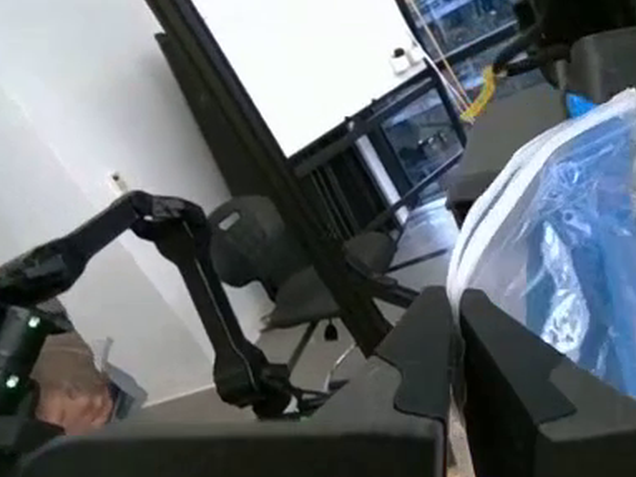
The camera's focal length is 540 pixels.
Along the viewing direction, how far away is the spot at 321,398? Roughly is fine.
3 feet
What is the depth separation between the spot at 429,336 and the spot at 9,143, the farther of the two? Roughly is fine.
9 feet
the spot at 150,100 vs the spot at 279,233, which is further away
The spot at 150,100
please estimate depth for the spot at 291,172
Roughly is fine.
2 feet
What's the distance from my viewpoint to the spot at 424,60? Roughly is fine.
11 feet
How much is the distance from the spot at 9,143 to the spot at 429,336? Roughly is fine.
10 feet
